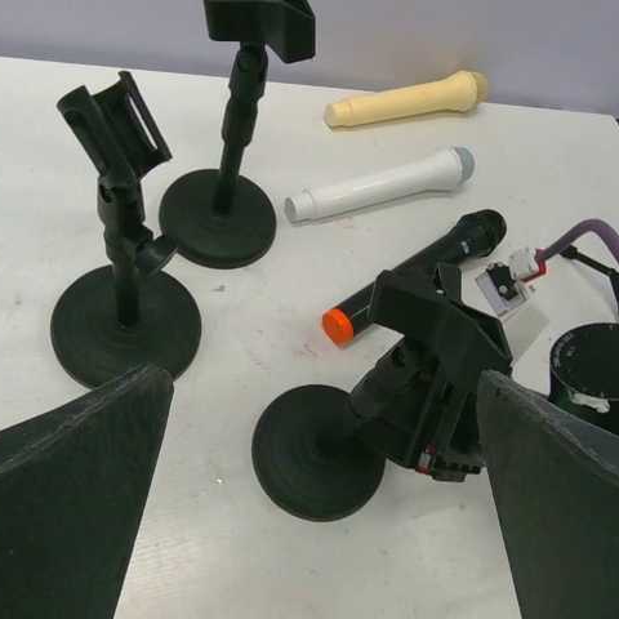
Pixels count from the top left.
Query: Suppose the image is mirrored across its horizontal midline. Is the short disc-based stand seen at (124, 319) then left or right of centre?
Result: left
Query: If I add a logo on one half, which half keeps it off the round-base stand seen at (102, 348), left or right?
Result: right
